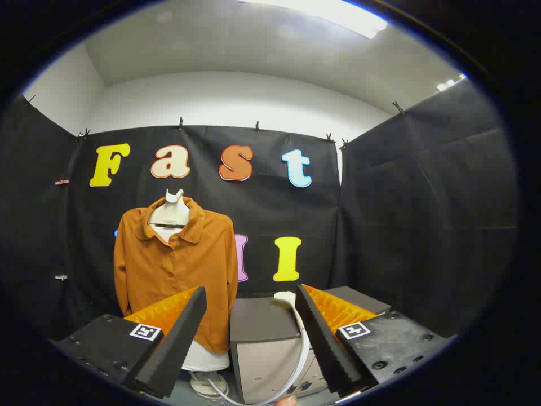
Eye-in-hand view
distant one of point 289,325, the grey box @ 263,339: point 289,325
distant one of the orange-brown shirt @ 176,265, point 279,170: point 279,170
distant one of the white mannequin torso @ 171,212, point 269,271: point 269,271
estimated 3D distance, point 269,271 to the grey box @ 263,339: 651 millimeters
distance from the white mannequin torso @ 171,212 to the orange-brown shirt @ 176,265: 201 millimeters
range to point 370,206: 950 millimeters
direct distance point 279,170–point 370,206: 603 millimeters
